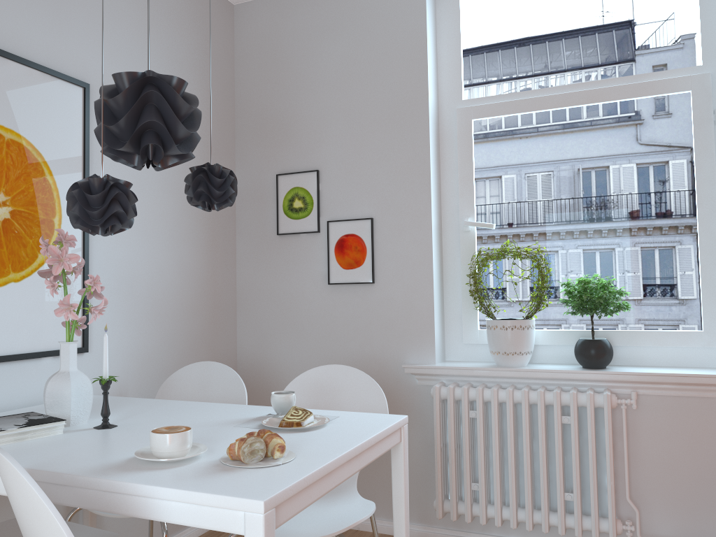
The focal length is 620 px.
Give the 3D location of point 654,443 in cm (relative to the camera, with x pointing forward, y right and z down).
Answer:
(251, 128, 74)

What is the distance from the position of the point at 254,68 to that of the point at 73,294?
1659mm

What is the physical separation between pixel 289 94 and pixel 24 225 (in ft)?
5.22

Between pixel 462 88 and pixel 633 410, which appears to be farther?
pixel 462 88

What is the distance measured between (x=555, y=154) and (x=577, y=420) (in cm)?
120

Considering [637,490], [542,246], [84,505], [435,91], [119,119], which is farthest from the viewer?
[435,91]

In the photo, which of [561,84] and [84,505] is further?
[561,84]

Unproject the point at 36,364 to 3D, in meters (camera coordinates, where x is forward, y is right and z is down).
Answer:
(2.19, -1.07, 0.36)

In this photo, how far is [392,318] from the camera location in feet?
9.82

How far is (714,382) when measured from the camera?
2386 millimetres

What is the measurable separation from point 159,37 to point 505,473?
2524mm

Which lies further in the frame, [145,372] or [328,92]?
[328,92]

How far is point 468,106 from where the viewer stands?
3.05 m

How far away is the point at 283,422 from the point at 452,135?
1900 millimetres

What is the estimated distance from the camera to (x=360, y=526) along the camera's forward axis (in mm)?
2992

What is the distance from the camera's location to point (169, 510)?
1.19 meters

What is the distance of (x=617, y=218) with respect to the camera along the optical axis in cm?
276

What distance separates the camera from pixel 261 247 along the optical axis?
10.9 feet

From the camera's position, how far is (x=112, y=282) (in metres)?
2.54

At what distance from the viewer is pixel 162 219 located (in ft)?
9.30

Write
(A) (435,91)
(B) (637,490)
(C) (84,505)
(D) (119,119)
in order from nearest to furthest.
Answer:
(C) (84,505), (D) (119,119), (B) (637,490), (A) (435,91)

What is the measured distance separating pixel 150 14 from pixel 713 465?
3038 mm

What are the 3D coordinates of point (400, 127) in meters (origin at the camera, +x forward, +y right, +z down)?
(3.02, 0.30, -0.65)
